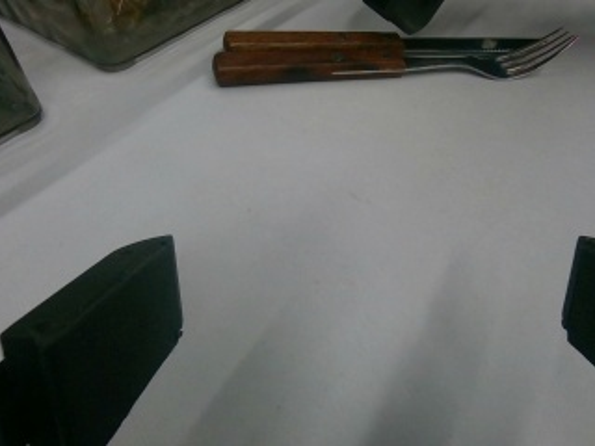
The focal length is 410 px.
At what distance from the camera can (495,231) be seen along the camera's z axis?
0.513 feet

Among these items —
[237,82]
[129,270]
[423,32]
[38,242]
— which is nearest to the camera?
[129,270]

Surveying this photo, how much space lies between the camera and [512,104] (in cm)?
20.8

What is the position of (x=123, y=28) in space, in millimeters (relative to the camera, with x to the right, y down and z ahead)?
(-80, -90, 193)

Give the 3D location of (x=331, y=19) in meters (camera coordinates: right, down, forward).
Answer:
(0.022, -0.126, 0.248)

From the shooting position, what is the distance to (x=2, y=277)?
5.39 inches

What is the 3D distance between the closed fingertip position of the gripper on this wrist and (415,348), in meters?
0.040

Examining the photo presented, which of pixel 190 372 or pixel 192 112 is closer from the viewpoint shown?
pixel 190 372

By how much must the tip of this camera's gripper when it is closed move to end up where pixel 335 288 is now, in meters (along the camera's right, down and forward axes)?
(-0.007, 0.015, 0.026)

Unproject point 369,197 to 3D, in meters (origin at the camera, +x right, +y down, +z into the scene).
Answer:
(0.030, -0.010, 0.164)

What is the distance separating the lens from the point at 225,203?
15.9cm

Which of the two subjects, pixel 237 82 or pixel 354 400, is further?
pixel 237 82

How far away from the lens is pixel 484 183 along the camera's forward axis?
17.2cm

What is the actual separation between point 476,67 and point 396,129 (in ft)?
0.249

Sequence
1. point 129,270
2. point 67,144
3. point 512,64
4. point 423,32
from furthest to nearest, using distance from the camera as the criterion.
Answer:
point 423,32, point 512,64, point 67,144, point 129,270

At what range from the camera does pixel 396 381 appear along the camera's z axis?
0.120 meters

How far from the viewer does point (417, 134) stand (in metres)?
0.188

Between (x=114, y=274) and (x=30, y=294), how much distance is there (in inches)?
3.11

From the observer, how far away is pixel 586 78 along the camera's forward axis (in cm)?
22.8

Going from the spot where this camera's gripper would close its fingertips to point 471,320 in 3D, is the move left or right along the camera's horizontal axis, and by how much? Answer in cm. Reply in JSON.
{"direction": "right", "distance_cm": 3.9}

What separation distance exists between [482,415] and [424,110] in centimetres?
14.3

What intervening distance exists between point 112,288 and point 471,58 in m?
0.229

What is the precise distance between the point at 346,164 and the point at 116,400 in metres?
0.128

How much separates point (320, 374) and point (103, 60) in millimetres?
174

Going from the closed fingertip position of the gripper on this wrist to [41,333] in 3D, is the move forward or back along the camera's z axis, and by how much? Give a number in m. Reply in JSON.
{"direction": "back", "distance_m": 0.053}

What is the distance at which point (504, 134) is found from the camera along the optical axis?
0.192 meters

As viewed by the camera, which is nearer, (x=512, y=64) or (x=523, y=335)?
(x=523, y=335)
